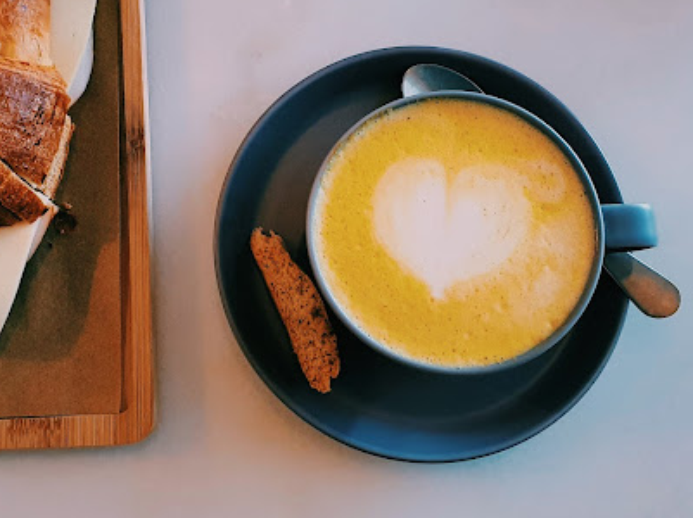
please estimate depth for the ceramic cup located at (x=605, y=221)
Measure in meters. approximately 0.412 m
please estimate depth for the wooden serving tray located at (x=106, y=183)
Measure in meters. approximately 0.477 m
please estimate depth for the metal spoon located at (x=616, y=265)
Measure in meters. approximately 0.434 m
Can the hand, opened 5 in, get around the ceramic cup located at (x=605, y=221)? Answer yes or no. yes
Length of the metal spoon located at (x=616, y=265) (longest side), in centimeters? approximately 13.2 cm
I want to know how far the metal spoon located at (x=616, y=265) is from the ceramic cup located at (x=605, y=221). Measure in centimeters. approximately 2.9 cm
